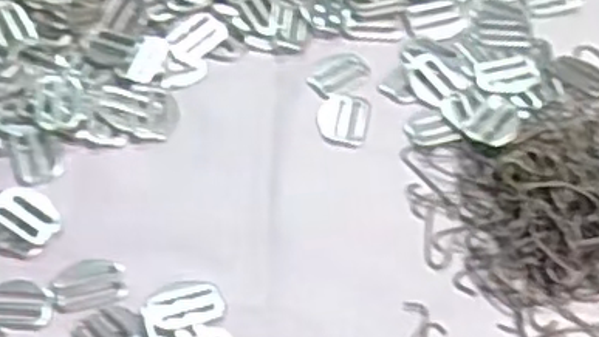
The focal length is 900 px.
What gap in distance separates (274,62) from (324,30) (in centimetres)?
3.6

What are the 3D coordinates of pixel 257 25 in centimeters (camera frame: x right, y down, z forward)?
(-2.3, -8.0, 51.2)

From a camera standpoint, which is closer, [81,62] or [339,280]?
[339,280]

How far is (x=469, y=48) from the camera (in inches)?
19.84

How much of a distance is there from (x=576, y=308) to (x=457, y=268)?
5.7 cm

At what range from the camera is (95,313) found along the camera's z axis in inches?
16.04

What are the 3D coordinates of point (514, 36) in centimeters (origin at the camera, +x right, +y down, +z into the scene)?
(12.1, -7.4, 50.8)

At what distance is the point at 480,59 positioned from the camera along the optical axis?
49.8 cm

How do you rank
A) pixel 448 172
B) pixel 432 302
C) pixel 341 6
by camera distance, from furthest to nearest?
pixel 341 6, pixel 448 172, pixel 432 302

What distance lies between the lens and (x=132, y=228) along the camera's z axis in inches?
17.26

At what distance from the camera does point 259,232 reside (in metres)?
0.435

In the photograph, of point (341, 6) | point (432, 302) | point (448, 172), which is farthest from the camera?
point (341, 6)

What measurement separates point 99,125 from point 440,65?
0.605 feet

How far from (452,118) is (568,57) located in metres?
0.083

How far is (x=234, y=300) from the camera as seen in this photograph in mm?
410

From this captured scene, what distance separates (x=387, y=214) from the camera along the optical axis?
1.442 ft

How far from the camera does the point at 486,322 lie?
1.314ft

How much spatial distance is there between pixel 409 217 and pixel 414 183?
2.0 centimetres

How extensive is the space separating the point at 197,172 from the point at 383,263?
0.349ft

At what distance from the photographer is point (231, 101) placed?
0.485 m

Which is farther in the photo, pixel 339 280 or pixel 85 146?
pixel 85 146

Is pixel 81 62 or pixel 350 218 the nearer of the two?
pixel 350 218

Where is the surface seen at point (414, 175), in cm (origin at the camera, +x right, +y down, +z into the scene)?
(5.8, 0.3, 45.2)
